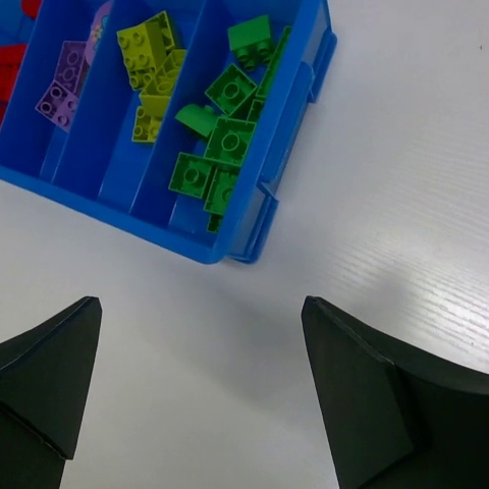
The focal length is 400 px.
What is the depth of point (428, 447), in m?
0.07
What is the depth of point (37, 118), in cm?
38.5
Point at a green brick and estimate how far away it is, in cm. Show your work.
Pixel: (233, 91)
Endpoints: (220, 108), (248, 77)
Span in the image = sqrt((248 - 220)^2 + (108 - 77)^2) = 42 px
True span: about 3.1 cm
Distance = focal length * true span / span in the image = 400 * 3.1 / 42 = 29.5 cm
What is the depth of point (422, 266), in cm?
26.9
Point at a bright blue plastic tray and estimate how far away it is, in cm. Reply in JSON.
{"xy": [93, 170], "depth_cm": 36.1}
